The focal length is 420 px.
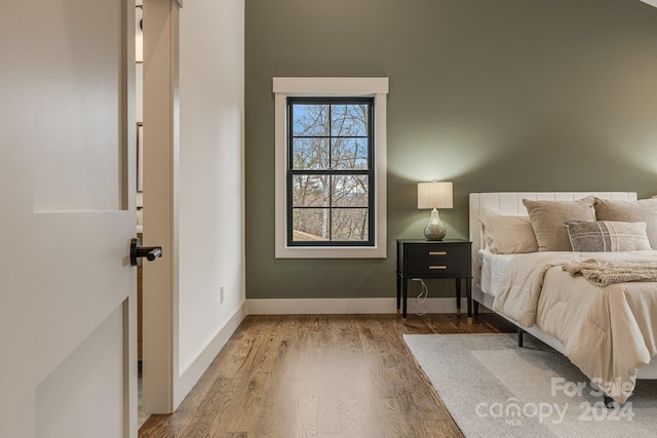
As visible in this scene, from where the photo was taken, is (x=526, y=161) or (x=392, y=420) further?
(x=526, y=161)

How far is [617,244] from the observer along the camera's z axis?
318 centimetres

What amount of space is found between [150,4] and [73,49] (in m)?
1.60

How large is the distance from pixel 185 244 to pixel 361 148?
2.38 metres

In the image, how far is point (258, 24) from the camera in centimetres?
402

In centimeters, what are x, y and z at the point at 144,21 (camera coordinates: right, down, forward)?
(-88, -95, 202)

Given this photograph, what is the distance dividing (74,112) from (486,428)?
1.98 metres

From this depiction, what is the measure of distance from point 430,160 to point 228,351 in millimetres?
2517

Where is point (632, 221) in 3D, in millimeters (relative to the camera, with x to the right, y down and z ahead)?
(2499, 17, 3473)

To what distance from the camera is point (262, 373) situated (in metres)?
2.55

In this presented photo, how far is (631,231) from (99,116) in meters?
3.71

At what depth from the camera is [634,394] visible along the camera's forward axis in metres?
2.22

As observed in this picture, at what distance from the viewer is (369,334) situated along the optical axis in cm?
335

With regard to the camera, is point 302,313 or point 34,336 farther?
point 302,313

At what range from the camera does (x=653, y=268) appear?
2240mm

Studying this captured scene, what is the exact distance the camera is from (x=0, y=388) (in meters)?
0.46

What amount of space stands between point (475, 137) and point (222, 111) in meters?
2.41

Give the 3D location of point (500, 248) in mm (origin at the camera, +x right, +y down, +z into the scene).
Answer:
(1478, 256, 3637)

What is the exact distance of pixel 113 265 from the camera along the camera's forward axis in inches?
32.1

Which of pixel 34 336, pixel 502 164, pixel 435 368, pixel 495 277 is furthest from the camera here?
pixel 502 164

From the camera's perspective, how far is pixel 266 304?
402 centimetres

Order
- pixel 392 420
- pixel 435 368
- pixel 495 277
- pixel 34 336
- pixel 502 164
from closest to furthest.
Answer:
pixel 34 336 → pixel 392 420 → pixel 435 368 → pixel 495 277 → pixel 502 164

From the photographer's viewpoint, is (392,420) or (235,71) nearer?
(392,420)
